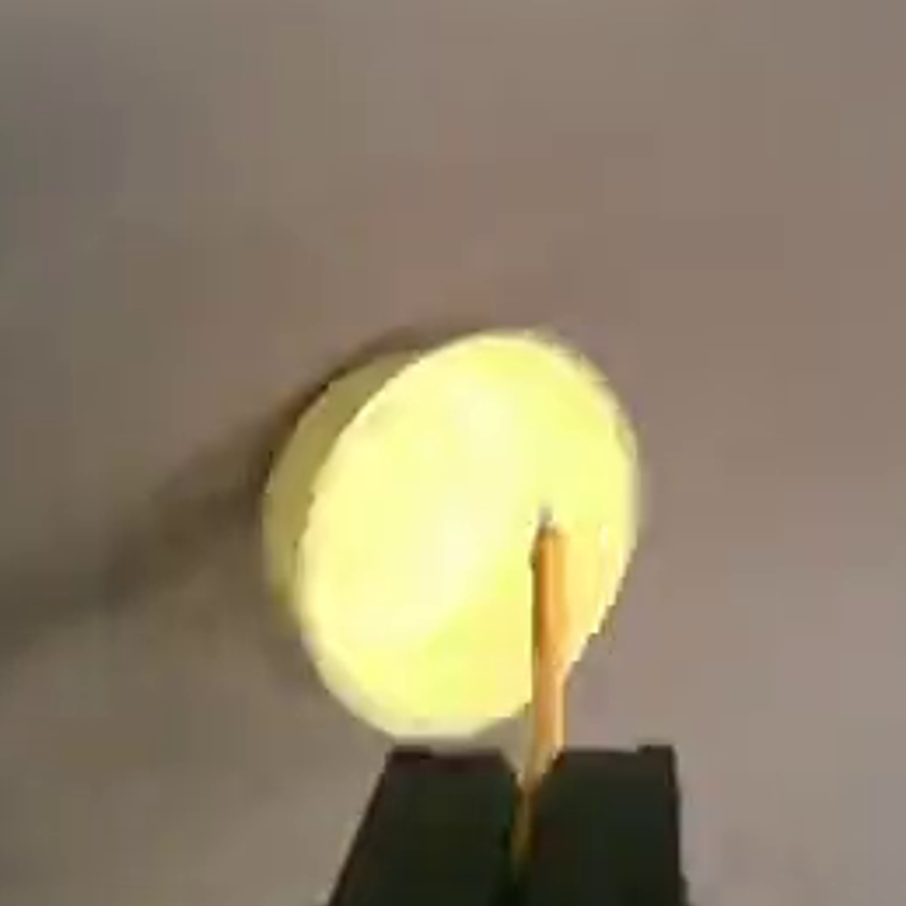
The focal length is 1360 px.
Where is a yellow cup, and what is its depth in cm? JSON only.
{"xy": [442, 533], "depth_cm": 43.5}
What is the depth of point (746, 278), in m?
0.52
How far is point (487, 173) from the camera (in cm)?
42.7
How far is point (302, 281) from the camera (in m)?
0.39
